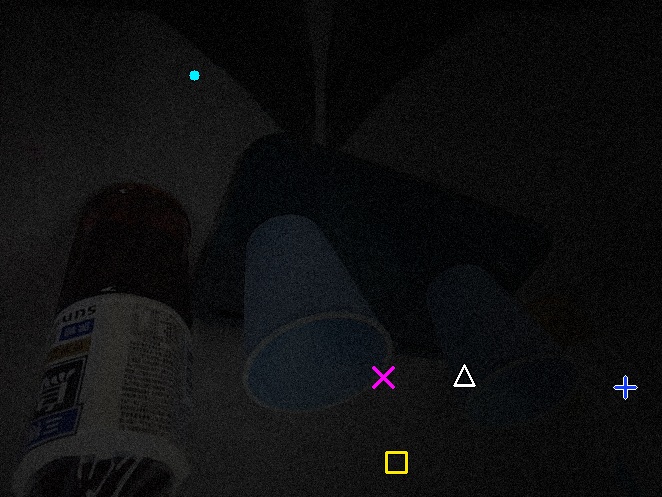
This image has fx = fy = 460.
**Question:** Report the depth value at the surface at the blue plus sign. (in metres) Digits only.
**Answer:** 0.35

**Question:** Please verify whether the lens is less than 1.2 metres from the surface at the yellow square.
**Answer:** yes

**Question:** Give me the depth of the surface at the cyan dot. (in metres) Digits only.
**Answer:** 0.25

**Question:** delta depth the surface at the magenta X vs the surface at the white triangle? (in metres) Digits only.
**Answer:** 0.15

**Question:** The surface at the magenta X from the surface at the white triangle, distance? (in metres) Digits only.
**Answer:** 0.16

